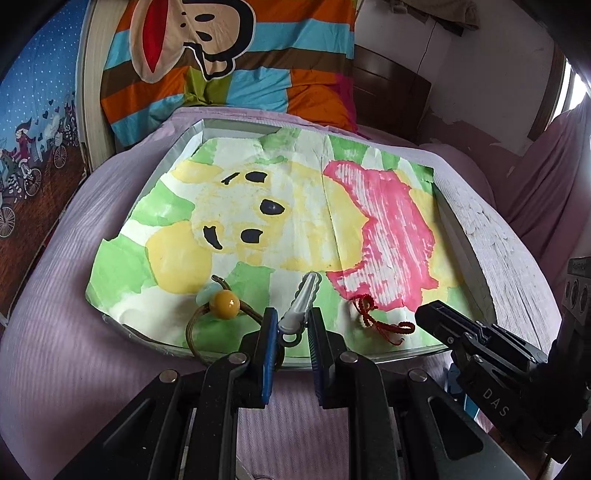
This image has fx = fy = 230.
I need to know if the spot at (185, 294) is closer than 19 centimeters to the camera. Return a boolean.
True
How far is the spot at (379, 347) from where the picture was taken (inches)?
Looking through the camera, the spot at (379, 347) is about 6.1 inches away.
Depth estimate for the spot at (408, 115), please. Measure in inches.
In camera coordinates, the spot at (408, 115) has a depth of 47.4 inches.
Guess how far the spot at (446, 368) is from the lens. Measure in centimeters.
From the viewpoint of this photo, the spot at (446, 368) is 15.3 centimeters away.
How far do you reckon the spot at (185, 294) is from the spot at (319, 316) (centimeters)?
The Euclidean distance from the spot at (185, 294) to the spot at (319, 316) measures 9.0 centimeters.
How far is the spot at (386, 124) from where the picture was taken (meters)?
Along the camera's viewing axis, the spot at (386, 124) is 1.264 meters out.
